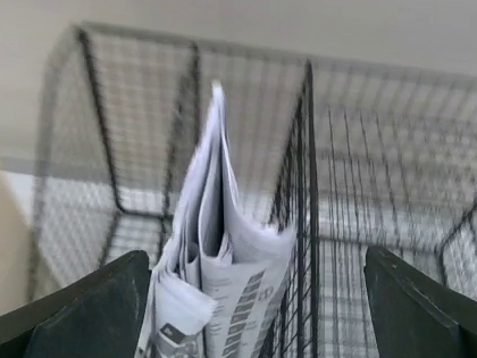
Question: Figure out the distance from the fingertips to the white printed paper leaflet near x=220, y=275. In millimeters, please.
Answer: 93 millimeters

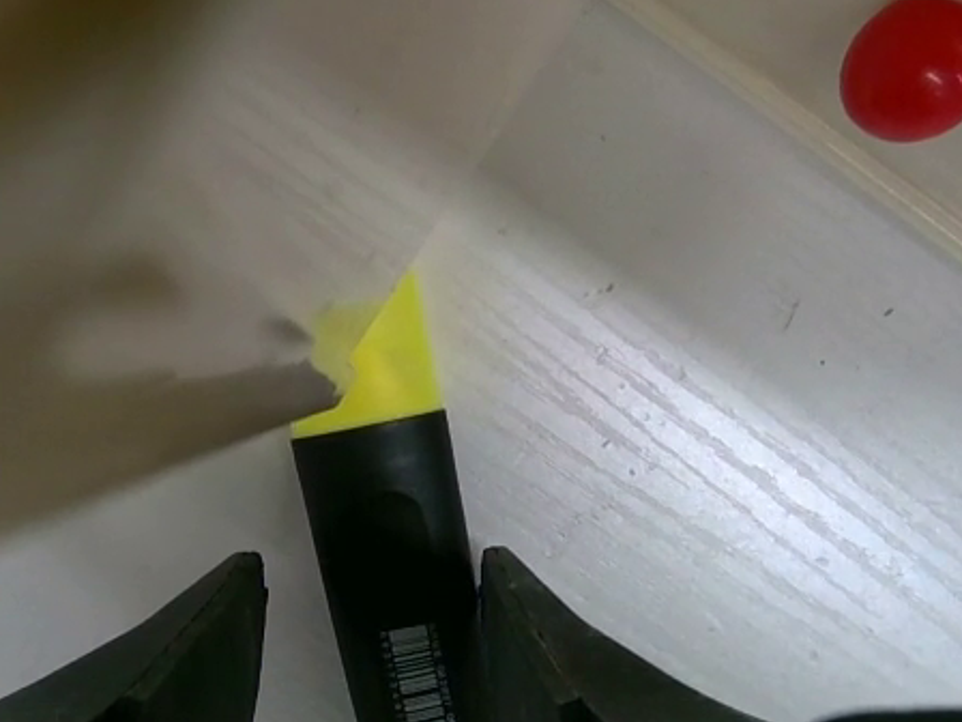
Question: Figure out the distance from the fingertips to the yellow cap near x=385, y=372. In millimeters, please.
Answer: 33 millimeters

